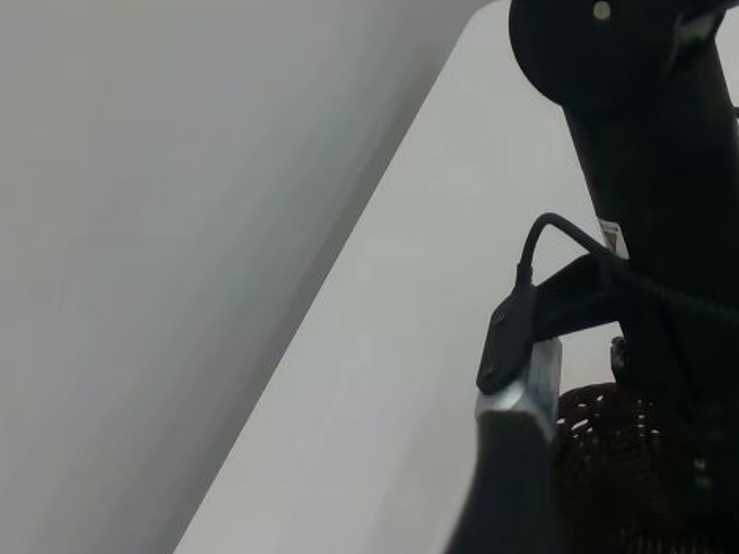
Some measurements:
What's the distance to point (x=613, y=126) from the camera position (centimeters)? 33.5 cm
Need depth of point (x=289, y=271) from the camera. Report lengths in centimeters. 84.5 cm
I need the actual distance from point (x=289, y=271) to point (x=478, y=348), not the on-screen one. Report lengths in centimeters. 22.3 cm
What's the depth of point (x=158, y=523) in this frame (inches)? 30.2 in
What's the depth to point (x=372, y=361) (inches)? 28.6 in
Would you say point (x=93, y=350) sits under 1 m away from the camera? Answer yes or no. yes
